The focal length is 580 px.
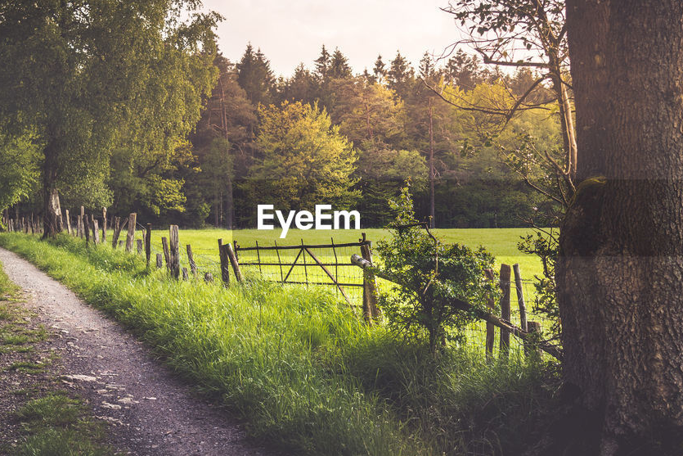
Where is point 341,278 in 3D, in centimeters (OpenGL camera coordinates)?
(4, -171, -1960)

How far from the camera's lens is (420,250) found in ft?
20.5

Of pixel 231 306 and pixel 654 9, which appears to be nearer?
pixel 654 9

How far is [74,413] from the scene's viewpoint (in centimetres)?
604

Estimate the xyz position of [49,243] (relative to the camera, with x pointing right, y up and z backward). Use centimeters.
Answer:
(-1293, -67, -2688)

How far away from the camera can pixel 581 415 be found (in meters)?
4.39

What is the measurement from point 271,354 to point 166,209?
6595cm

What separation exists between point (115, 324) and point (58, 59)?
1990 cm

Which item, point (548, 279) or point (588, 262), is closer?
point (588, 262)

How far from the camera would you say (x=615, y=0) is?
4175 millimetres

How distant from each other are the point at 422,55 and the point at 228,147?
63287 millimetres

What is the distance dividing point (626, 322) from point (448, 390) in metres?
1.99

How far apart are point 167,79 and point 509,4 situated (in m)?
24.9

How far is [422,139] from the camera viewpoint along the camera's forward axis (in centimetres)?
6208

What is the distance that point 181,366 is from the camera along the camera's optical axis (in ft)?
24.8

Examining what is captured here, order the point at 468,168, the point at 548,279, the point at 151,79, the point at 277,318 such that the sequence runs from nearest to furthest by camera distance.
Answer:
the point at 548,279 → the point at 277,318 → the point at 151,79 → the point at 468,168

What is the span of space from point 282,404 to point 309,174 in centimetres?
5206

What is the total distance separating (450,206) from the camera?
57.5 meters

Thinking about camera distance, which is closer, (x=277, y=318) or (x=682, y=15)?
(x=682, y=15)

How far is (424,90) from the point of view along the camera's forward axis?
6082cm

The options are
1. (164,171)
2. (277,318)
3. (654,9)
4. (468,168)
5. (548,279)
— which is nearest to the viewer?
(654,9)

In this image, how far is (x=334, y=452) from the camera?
15.8 ft

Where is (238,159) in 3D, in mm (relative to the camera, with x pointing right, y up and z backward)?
(-12122, 8222, -69695)
